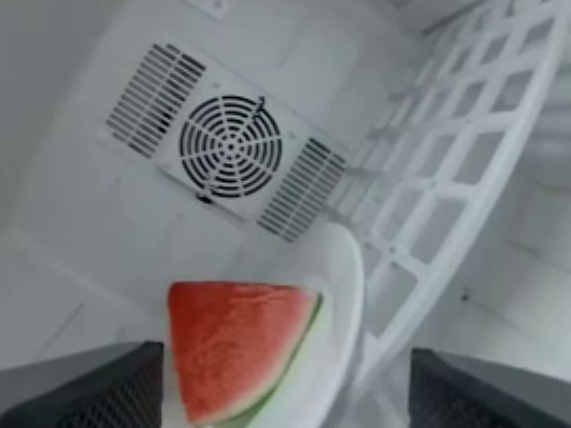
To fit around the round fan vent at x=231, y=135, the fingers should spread 8.2 cm.
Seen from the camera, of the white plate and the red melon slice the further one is the red melon slice.
